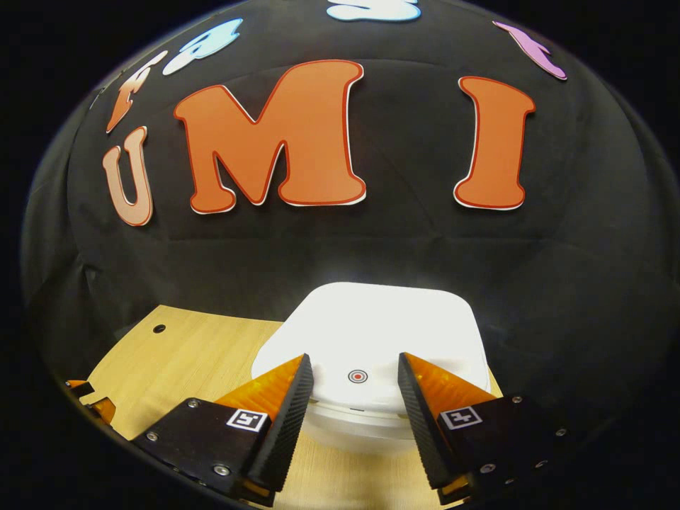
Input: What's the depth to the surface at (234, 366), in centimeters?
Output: approximately 44.3 cm
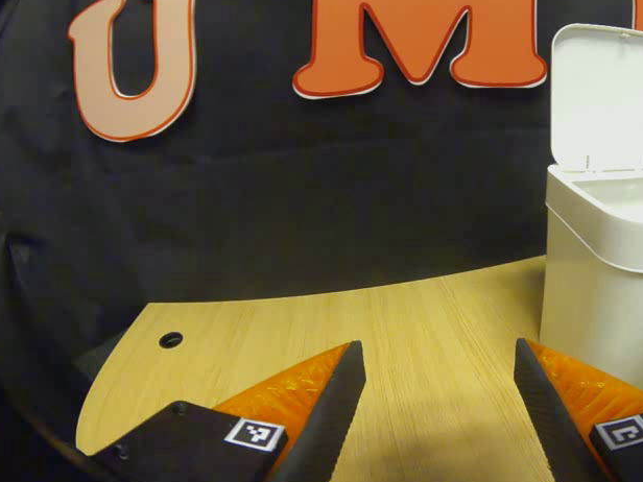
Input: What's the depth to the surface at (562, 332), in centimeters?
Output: approximately 28.8 cm
